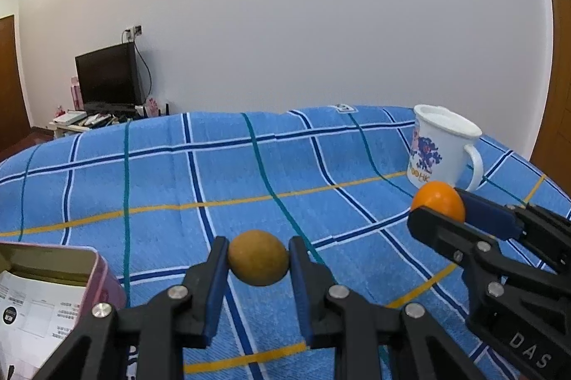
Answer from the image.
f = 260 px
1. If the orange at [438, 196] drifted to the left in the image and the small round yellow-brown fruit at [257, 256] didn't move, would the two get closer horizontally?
yes
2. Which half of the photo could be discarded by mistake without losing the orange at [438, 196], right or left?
left
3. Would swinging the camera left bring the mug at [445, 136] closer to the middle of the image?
no
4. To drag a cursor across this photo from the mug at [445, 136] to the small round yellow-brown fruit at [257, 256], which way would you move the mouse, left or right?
left
